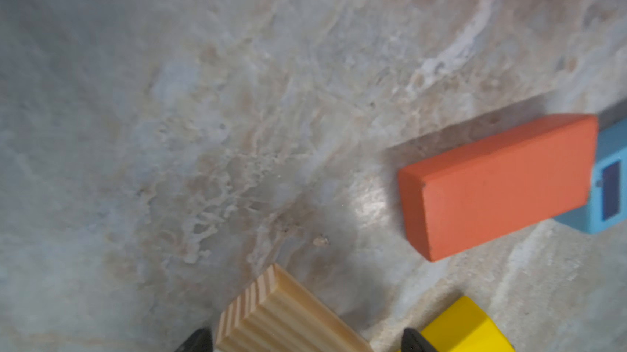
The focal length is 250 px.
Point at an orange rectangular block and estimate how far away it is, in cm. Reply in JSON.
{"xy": [512, 179], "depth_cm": 7.9}
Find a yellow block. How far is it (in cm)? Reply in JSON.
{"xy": [463, 332], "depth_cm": 10.0}
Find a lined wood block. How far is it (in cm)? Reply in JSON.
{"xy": [279, 332], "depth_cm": 8.3}
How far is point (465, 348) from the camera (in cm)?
10.0
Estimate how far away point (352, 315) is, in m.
0.10
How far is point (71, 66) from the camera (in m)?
0.07
